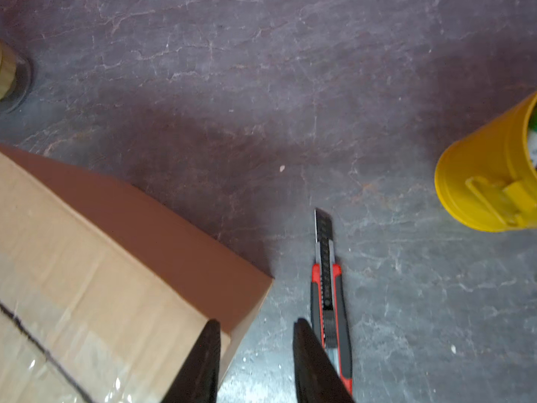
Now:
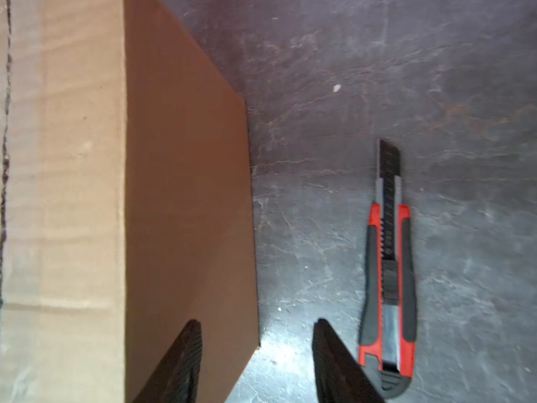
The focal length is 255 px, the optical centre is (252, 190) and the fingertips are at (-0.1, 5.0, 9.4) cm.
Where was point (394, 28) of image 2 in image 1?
[321, 124]
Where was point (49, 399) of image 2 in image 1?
out of view
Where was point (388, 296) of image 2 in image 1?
[329, 341]
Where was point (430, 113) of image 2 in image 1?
[351, 189]
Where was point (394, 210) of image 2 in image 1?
[330, 268]
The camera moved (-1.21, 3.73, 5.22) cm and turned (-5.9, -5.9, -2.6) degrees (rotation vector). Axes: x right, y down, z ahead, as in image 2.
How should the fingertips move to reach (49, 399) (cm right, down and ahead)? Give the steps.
Same point in image 1: out of view, so can't triangulate
Estimated depth ≈ 10.1 cm
Right of the camera ≈ -8.1 cm
Down from the camera ≈ 7.8 cm
Offset = (right, down, depth) − fingertips = (-8.1, 7.8, 10.1) − (-0.1, 5.0, 9.4) = (-8.0, 2.8, 0.7) cm
Between the fingers? no
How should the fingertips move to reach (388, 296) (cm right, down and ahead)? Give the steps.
Same point in image 1: (329, 341)
Lens distortion: small
Corrected for the turn = (329, 341) rotated by (5.9, 5.9, 2.6) degrees = (347, 316)
Parallax in x = 347 − 388 = -41 px
Pixels from centre = 347 − 252 = 95 px
Depth = (focal length × move right − pixels from centre × move ahead) ÷ parallax = (255 × (-1.21) − 95 × 5.22) ÷ (-41) = (-308.55 − 495.9) ÷ (-41) = -804.45 ÷ (-41) = 19.6 cm
Right of the camera ≈ 10.5 cm
Down from the camera ≈ 7.6 cm
Offset = (right, down, depth) − fingertips = (10.5, 7.6, 19.6) − (-0.1, 5.0, 9.4) = (10.6, 2.6, 10.2) cm
Between the fingers? no
